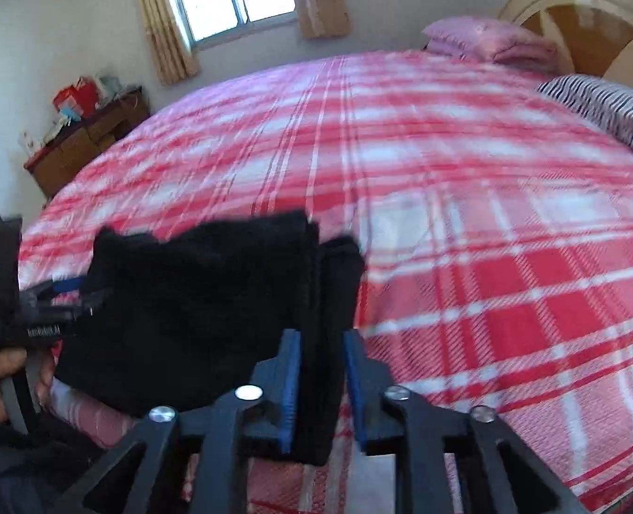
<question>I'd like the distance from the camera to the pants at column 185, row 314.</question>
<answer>17.8 centimetres</answer>
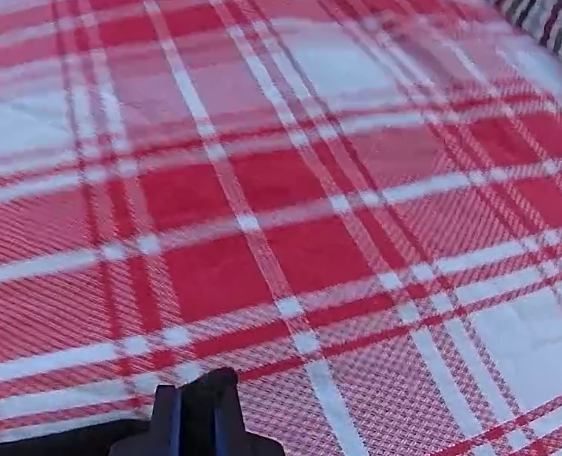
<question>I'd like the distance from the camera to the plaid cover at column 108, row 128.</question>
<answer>20.6 centimetres</answer>
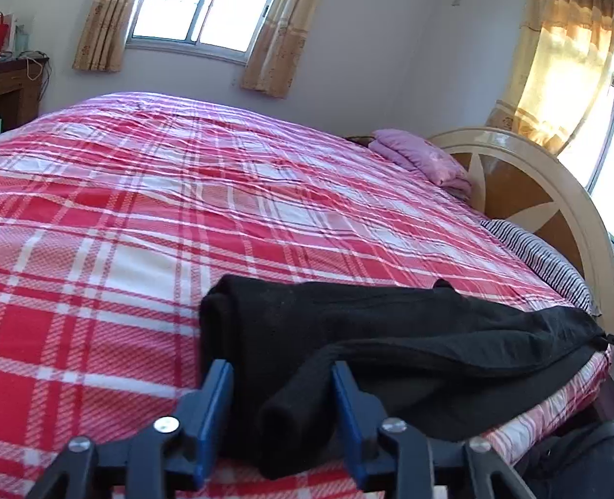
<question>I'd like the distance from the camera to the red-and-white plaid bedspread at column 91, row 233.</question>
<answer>17.1 centimetres</answer>
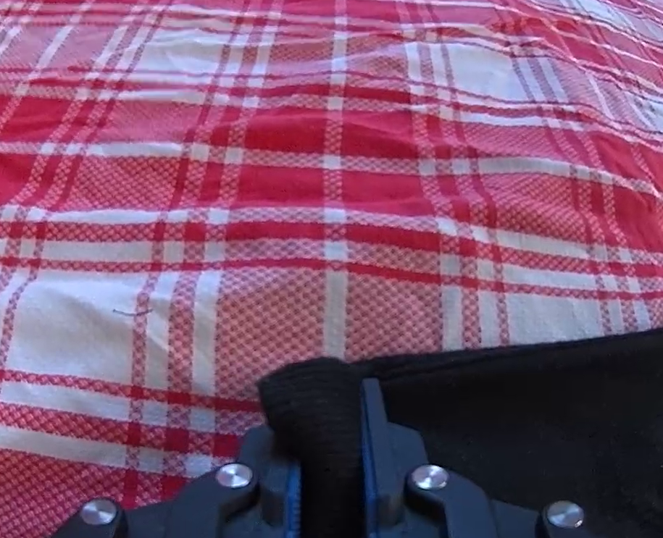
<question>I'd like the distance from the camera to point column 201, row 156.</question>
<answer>16.6 centimetres</answer>
